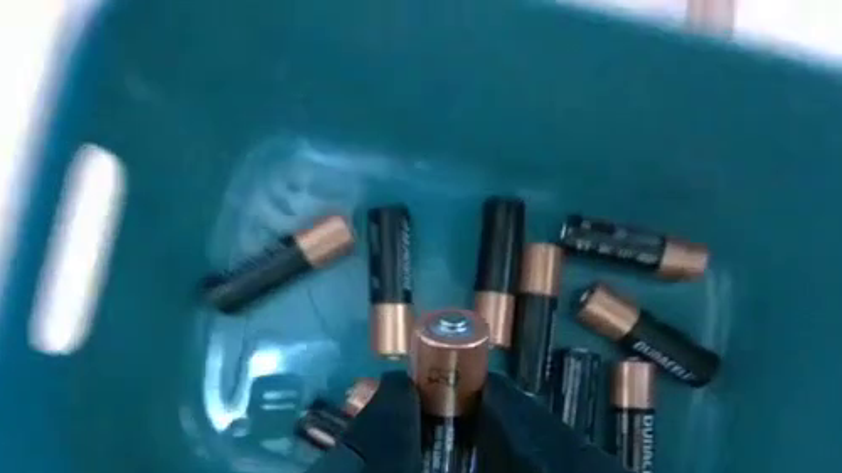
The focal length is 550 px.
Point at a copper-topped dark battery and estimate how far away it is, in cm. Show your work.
Pixel: (593, 238)
Opposite edges: (561, 229), (706, 267)
Apparent size = √((706 - 561)² + (267 - 229)²) = 150 px
Real size ≈ 5.1 cm
Depth = focal length × real size / apparent size = 550 × 5.1 / 150 = 18.7 cm
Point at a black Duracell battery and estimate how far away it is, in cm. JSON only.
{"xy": [575, 379], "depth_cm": 17.5}
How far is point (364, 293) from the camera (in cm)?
18.4
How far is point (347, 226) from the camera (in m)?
0.180
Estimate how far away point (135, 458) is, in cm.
15.2
